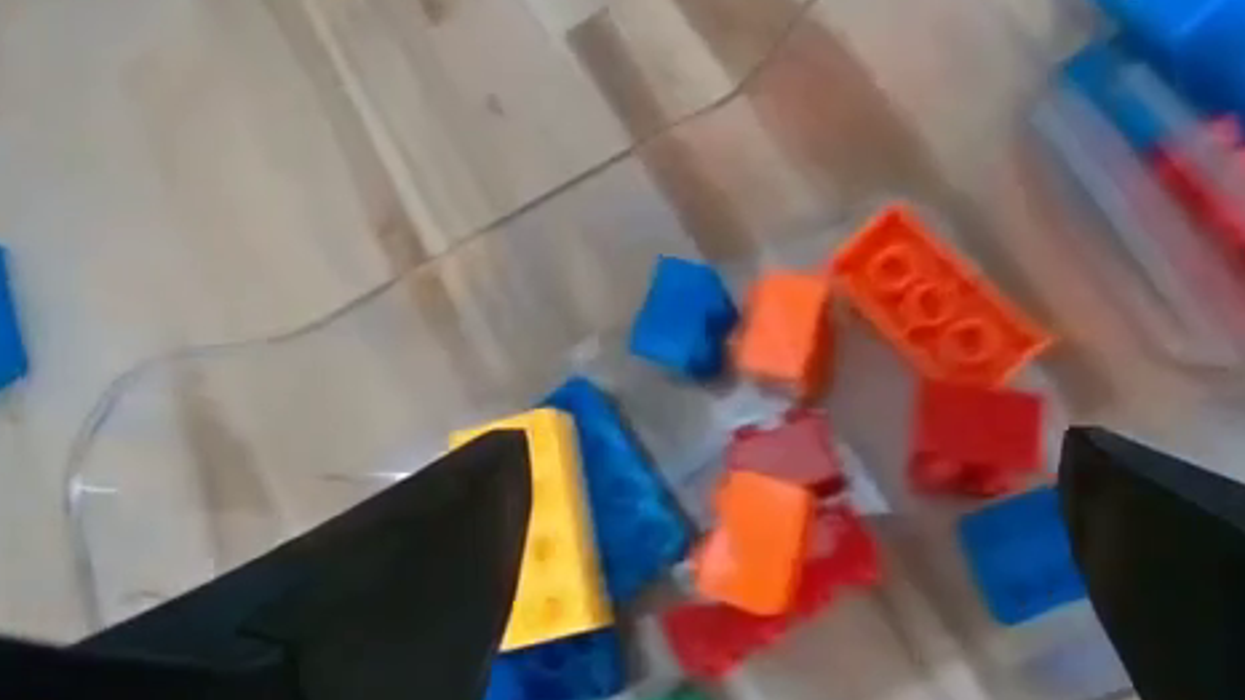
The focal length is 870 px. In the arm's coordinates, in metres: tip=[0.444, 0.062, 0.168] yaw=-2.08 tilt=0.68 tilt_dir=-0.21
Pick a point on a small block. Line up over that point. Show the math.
Small block: at (760, 533)
Where the gripper would land: (885, 531)
Gap right in the picture ~ -0.028 m
Gap up in the picture ~ -0.003 m
Picture right, in the arm's axes = (cos(yaw), sin(yaw)) = (cos(-2.08), sin(-2.08)) = (-0.487, -0.873)
Picture up, in the arm's axes = (-sin(yaw), cos(yaw)) = (0.873, -0.487)
Move = gap right * picture right + gap up * picture up = -0.028 * (-0.487, -0.873) + (-0.003) * (0.873, -0.487) = (0.011, 0.026) m
Target = tip + move = (0.444, 0.062) + (0.011, 0.026) = (0.455, 0.088) m
Length of the move = sqrt(0.011**2 + 0.026**2) = 0.028 m
Lined up to begin with (within 0.02 m)? 0.028 >= 0.02, so no
